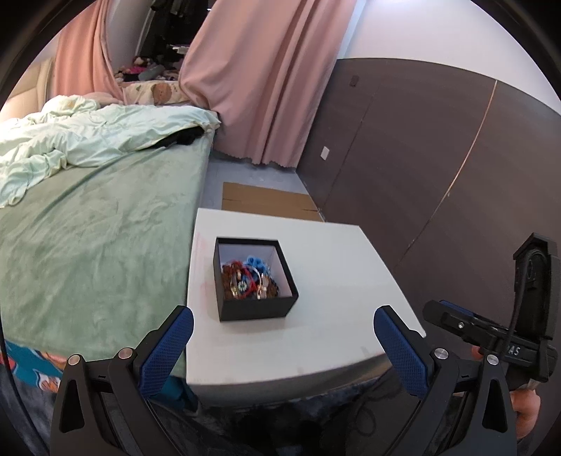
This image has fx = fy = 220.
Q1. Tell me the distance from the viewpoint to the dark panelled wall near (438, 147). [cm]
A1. Depth: 63.3 cm.

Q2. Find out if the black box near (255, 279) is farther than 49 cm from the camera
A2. no

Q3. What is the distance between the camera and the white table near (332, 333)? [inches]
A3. 12.6 in from the camera.

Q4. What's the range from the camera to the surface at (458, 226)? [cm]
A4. It's roughly 57.2 cm from the lens.

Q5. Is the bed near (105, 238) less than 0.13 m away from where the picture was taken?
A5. no

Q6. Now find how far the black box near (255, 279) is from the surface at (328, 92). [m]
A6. Close to 1.802 m.

